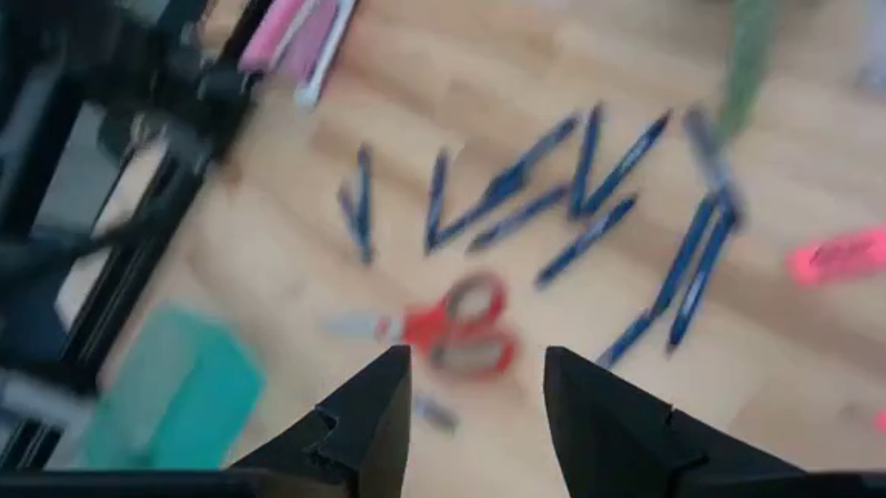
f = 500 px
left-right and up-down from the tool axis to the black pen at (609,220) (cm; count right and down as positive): (10.7, 2.4)
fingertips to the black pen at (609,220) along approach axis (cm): 23.4
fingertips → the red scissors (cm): 26.9
